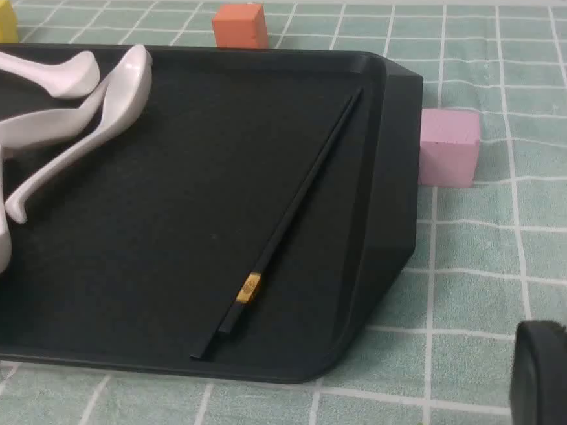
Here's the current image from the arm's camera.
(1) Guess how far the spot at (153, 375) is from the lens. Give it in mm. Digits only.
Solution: 264
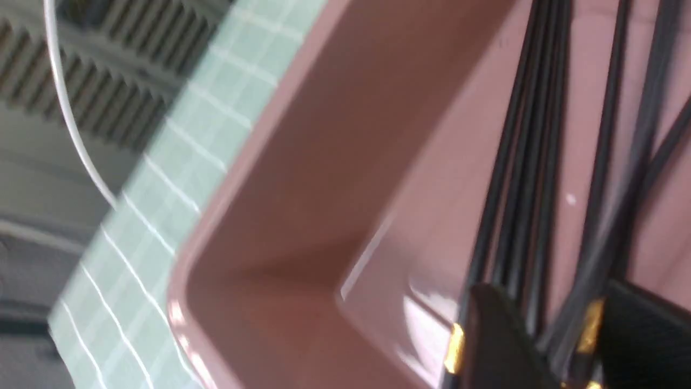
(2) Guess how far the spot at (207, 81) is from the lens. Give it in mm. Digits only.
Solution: 373
